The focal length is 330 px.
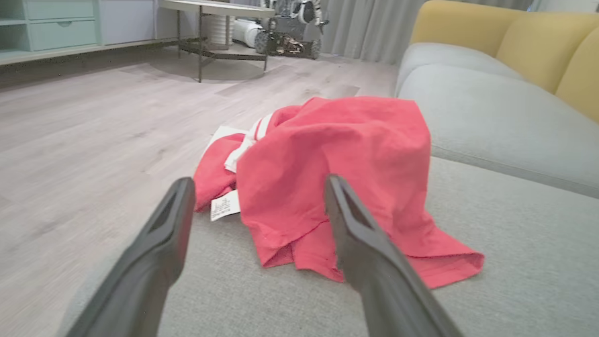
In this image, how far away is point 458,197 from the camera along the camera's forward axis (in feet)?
1.360

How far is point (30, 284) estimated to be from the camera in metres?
0.613

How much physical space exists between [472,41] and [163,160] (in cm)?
255.5

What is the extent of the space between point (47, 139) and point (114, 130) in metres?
0.246

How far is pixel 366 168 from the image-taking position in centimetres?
26.6

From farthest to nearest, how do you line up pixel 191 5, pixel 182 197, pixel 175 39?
pixel 175 39, pixel 191 5, pixel 182 197

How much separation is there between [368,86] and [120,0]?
6.024 feet

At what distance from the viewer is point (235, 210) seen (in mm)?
302

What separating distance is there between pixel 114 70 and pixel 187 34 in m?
0.883

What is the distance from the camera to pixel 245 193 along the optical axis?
0.302 meters

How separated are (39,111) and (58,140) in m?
0.346

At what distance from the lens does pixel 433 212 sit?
0.375m

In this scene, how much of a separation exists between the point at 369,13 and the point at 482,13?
1308 mm

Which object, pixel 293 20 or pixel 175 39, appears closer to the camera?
pixel 175 39

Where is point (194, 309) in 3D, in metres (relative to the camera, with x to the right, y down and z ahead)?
(-0.079, 0.106, 0.241)

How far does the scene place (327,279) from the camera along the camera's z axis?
0.898 feet

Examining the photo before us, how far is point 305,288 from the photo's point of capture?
0.265 metres

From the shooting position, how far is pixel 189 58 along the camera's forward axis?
2634mm

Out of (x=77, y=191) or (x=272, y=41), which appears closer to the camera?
(x=77, y=191)

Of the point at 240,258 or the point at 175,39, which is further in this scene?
the point at 175,39

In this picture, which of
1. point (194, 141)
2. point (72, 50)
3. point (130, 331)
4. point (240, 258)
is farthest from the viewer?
point (72, 50)

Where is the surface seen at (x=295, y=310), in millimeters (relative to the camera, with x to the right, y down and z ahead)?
(-3, 106, 249)

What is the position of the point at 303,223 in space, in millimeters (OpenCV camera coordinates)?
(3, 50, 307)
